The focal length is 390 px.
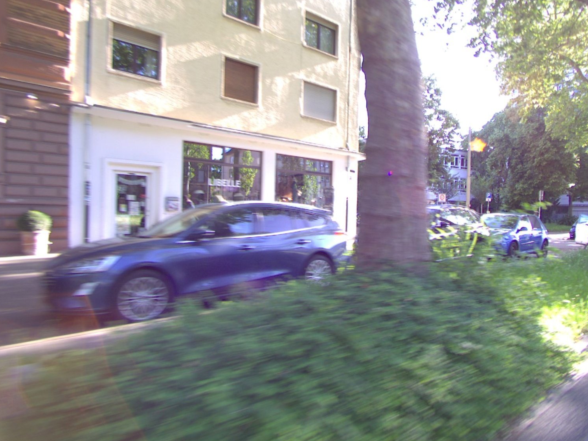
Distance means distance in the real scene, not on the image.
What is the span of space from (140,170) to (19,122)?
11.0ft

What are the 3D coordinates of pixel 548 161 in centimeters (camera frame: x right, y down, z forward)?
(2510, -560, 3746)

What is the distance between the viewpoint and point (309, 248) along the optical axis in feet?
19.9

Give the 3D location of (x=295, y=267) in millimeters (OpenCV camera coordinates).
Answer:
(27, 688, 5931)

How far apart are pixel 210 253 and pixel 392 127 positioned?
272cm

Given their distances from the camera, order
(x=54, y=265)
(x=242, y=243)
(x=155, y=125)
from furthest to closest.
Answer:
(x=155, y=125) → (x=242, y=243) → (x=54, y=265)

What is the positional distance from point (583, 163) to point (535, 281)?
4996 centimetres

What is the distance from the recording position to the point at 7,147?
34.4 feet

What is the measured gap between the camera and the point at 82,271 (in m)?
4.35

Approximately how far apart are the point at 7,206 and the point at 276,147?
29.2 feet

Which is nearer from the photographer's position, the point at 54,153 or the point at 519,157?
the point at 54,153

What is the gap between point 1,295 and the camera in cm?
612

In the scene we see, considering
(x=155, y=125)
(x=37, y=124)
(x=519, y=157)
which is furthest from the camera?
(x=519, y=157)

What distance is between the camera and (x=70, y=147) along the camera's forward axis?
11.4 metres

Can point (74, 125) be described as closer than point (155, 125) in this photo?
Yes

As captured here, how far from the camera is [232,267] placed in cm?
527

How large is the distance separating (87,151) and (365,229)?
1010cm

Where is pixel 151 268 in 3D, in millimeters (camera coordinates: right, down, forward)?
(-1673, 544, 4686)

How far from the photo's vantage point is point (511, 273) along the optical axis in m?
7.30

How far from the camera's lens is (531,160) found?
38210mm

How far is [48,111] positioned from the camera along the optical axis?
1096cm

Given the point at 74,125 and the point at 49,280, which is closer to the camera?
the point at 49,280

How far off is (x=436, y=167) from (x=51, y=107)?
26492mm
